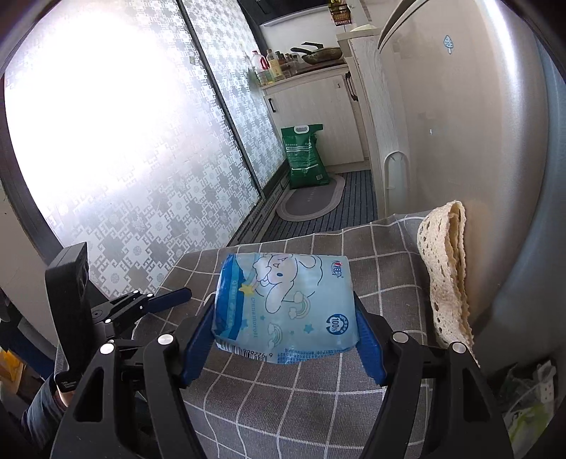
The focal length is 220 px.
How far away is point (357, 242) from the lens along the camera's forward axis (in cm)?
20.8

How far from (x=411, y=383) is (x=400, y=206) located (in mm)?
551

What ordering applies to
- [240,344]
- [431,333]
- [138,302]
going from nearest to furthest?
[240,344], [431,333], [138,302]

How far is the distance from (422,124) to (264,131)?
3.862 feet

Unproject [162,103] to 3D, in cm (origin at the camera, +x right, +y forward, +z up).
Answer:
(-42.9, 57.7, 48.1)

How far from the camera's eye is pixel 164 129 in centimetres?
60.6

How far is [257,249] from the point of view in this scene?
25.6 centimetres

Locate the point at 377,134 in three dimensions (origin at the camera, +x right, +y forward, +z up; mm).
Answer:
(223, 433, 244)

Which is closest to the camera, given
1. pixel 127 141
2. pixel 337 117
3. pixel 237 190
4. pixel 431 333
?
pixel 431 333

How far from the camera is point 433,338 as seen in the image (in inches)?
5.11

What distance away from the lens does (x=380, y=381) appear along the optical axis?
0.204 ft

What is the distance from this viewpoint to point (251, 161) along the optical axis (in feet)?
3.769

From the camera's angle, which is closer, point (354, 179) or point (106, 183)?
point (106, 183)

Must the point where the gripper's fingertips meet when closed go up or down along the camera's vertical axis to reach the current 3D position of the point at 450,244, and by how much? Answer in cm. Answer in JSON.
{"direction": "up", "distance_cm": 3.3}

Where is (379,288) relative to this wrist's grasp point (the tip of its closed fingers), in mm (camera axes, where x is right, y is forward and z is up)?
(80, 36, -6)

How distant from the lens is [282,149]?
1542 mm

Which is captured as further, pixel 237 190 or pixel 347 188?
pixel 347 188

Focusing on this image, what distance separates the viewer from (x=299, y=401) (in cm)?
11.9

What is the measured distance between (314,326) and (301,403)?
76 millimetres

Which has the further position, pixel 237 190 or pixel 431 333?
pixel 237 190

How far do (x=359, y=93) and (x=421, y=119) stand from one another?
156mm

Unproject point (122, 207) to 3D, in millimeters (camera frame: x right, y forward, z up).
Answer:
(-450, 486, 86)

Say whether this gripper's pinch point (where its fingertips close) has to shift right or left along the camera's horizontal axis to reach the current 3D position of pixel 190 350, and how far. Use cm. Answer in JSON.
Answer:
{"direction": "left", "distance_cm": 3.7}

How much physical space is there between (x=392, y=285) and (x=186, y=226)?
0.704m

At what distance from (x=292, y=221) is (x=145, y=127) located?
834 mm

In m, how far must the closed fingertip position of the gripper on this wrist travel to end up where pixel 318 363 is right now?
0.066

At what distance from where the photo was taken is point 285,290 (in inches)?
4.21
